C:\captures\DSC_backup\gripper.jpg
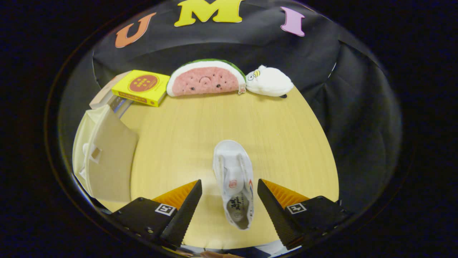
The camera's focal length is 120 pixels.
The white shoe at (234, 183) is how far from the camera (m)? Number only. 0.181
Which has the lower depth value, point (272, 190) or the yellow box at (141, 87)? point (272, 190)
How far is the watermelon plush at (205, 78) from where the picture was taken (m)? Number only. 0.354
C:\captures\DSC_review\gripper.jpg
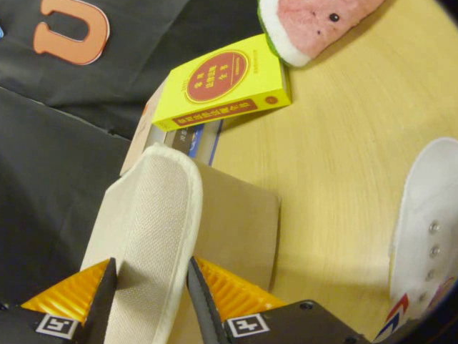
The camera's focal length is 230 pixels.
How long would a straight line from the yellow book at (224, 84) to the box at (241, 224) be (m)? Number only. 0.269
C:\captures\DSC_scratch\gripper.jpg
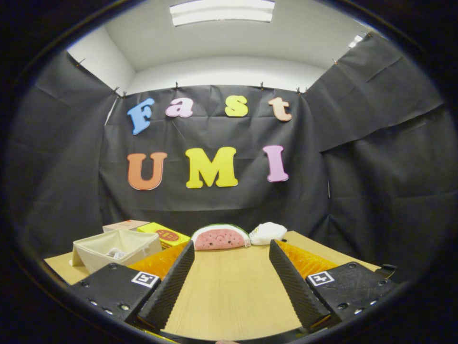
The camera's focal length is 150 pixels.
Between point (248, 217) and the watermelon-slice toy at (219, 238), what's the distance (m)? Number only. 0.404
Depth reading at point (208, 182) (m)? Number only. 1.066
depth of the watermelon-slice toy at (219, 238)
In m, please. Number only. 0.662
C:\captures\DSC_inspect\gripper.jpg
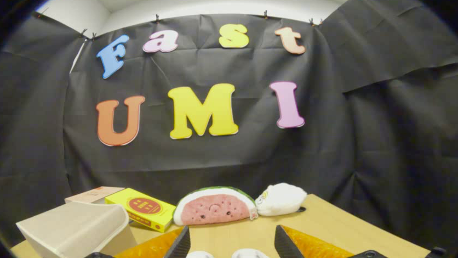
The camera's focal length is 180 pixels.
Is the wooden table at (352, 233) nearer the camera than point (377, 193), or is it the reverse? wooden table at (352, 233)
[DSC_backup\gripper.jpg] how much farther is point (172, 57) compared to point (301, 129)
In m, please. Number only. 0.100
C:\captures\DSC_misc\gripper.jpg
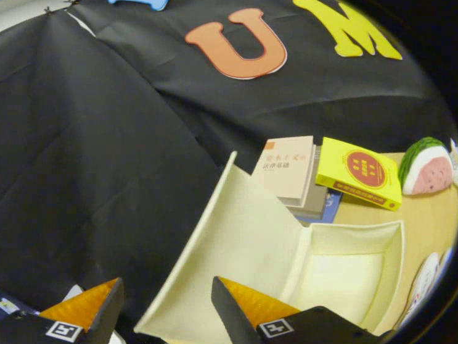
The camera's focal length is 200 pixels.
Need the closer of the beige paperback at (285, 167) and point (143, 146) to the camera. beige paperback at (285, 167)
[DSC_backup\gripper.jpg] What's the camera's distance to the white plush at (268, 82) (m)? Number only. 0.378
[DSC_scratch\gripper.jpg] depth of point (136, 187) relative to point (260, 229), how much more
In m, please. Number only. 0.283
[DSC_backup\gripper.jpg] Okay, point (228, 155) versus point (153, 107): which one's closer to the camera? point (228, 155)
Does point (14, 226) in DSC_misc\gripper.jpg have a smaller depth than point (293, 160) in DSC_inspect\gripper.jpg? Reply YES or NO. YES
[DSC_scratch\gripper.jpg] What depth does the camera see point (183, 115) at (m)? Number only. 1.168
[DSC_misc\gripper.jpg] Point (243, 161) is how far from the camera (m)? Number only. 0.960
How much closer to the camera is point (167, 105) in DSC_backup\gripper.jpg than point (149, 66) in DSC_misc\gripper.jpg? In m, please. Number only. 0.350
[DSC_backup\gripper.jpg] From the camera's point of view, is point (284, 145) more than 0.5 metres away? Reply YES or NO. NO
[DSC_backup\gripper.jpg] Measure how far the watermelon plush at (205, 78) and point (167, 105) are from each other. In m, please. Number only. 0.186
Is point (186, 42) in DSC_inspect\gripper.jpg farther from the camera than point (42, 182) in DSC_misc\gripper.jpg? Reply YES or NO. YES
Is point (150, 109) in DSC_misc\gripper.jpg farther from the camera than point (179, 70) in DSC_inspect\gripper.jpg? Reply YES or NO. NO
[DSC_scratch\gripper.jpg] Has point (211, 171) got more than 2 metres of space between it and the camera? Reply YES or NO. NO
